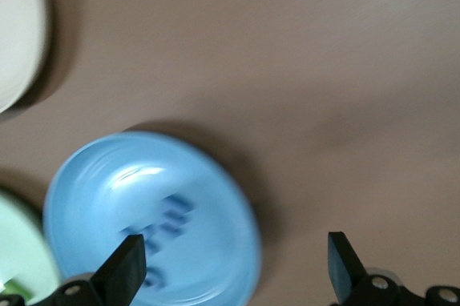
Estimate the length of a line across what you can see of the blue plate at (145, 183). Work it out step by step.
Actual span ≈ 19.1 cm
Edge pixels: (43, 223), (255, 223)
Span in pixels = 255 - 43 = 212 px
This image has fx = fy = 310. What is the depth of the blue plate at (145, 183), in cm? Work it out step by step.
Distance from the camera = focal length · actual span / span in pixels = 310 · 19.1 / 212 = 27.9 cm
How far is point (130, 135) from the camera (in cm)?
25.3
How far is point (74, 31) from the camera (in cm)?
26.9
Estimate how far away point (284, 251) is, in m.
0.275
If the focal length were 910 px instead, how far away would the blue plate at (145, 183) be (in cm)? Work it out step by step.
Distance from the camera = focal length · actual span / span in pixels = 910 · 19.1 / 212 = 82.0 cm
